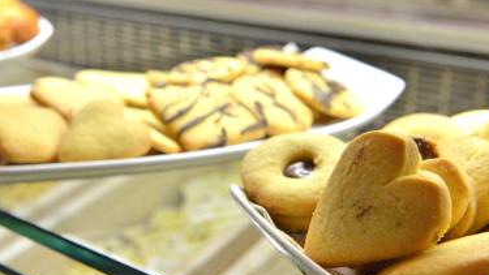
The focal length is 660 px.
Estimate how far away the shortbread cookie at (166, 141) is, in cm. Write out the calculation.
Edges: (149, 132), (180, 151)
True size ≈ 3.3 cm
Apparent size = √((180 − 149)² + (151 − 132)²) = 36 px
Depth = focal length × true size / apparent size = 660 × 3.3 / 36 = 60.5 cm
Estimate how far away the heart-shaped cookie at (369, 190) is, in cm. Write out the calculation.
Edges: (311, 217), (451, 216)
True size ≈ 7.6 cm
Apparent size = √((451 − 311)² + (217 − 216)²) = 140 px
Depth = focal length × true size / apparent size = 660 × 7.6 / 140 = 35.8 cm
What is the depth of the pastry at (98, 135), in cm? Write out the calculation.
Edges: (58, 145), (151, 141)
True size ≈ 8.4 cm
Apparent size = √((151 − 58)² + (145 − 141)²) = 93 px
Depth = focal length × true size / apparent size = 660 × 8.4 / 93 = 59.6 cm
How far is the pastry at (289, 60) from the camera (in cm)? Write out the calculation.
Edges: (250, 55), (327, 63)
True size ≈ 8.4 cm
Apparent size = √((327 − 250)² + (63 − 55)²) = 77 px
Depth = focal length × true size / apparent size = 660 × 8.4 / 77 = 72.0 cm
